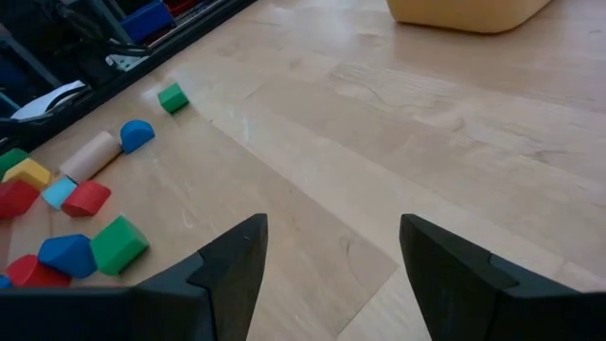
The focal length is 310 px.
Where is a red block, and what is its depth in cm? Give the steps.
Pixel: (82, 204)
Edge pixels: (73, 216), (98, 184)
Size in the image = sqrt((98 - 73)**2 + (216 - 184)**2) = 41 px
Actual size ~ 3.8 cm
Depth = focal length * actual size / size in the image = 310 * 3.8 / 41 = 28.7 cm
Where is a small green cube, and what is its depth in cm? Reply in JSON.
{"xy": [13, 152], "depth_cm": 42.7}
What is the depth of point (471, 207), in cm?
16.2
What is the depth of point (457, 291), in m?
0.072
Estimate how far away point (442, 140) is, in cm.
20.0
